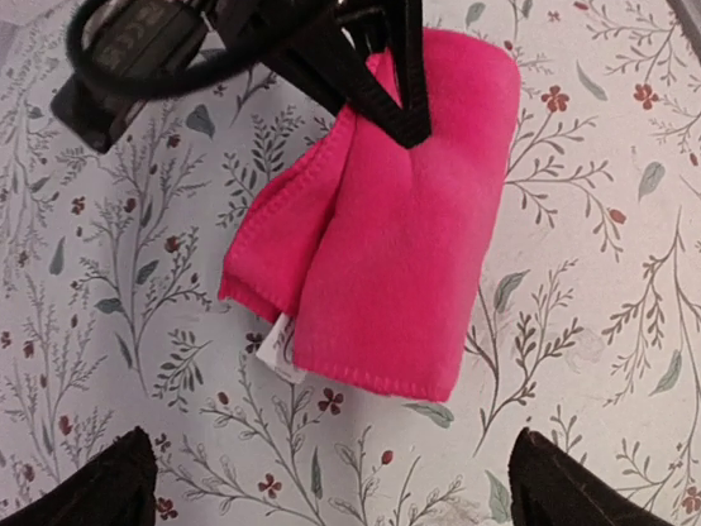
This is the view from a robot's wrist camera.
Query: Estimate depth: the surface at (263, 403).
Result: ~22.9 centimeters.
Query: Can you measure the surface at (229, 182) to the surface at (592, 210)?
Result: ~21.6 centimeters.
Query: What is the distance between the camera and the surface at (629, 61)?
Result: ~21.7 centimeters.
Query: Between the surface at (452, 167) and the surface at (166, 205), what's closest to the camera?
Result: The surface at (452, 167).
Query: Estimate the camera's range to the surface at (592, 210).
Result: ~20.8 centimeters.
Query: In the actual world, the surface at (166, 205) is how far from the surface at (629, 61)?
Result: ~32.3 centimeters.
